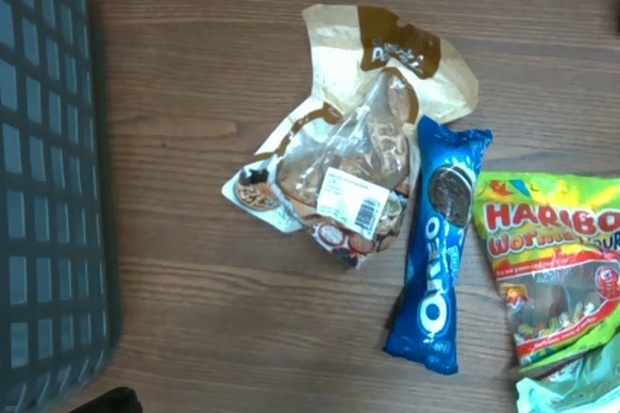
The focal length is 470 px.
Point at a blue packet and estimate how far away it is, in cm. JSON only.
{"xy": [420, 341], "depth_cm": 35.4}
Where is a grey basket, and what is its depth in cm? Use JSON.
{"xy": [12, 263], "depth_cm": 25.2}
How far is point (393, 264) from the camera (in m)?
0.396
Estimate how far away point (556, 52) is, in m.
0.401
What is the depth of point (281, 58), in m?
0.405
